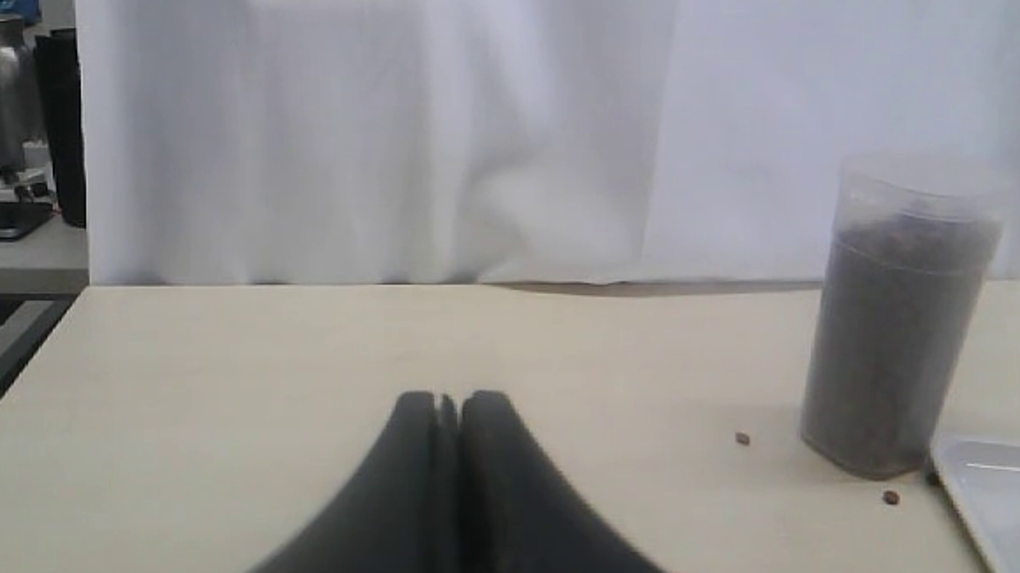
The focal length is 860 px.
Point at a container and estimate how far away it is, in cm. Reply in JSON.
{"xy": [894, 322], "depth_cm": 46.8}
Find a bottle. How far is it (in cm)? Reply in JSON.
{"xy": [4, 92], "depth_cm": 103.5}
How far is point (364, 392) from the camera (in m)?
0.593
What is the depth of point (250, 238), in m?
0.737
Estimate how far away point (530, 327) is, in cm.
68.8
